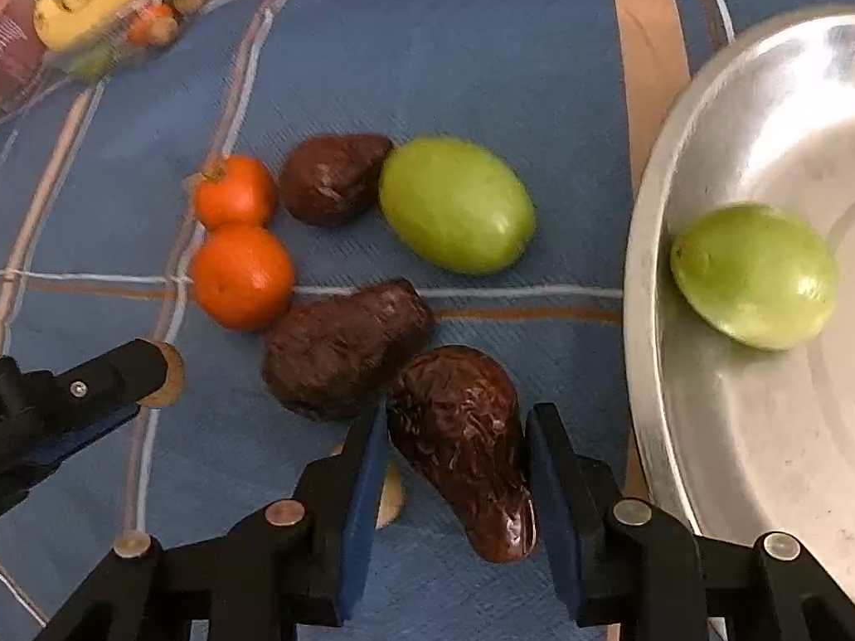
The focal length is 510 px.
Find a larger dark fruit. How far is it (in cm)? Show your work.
Location: (346, 349)
Opposite edges: (283, 404), (406, 280)
Apparent span = sqrt((406 - 283)**2 + (404 - 280)**2) = 175 px
Actual span ~ 5.4 cm
Distance from the camera = focal length * actual span / apparent span = 510 * 5.4 / 175 = 15.7 cm
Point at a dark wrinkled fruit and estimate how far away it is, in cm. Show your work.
Location: (330, 178)
Opposite edges: (333, 134), (338, 225)
Apparent span = sqrt((338 - 333)**2 + (225 - 134)**2) = 91 px
Actual span ~ 3.3 cm
Distance from the camera = focal length * actual span / apparent span = 510 * 3.3 / 91 = 18.5 cm
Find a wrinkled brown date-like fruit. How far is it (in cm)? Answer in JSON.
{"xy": [467, 448], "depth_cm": 11.1}
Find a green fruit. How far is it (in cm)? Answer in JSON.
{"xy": [455, 206], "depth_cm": 14.4}
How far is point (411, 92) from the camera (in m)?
0.201
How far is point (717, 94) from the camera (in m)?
0.129
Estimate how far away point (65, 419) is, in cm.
9.9
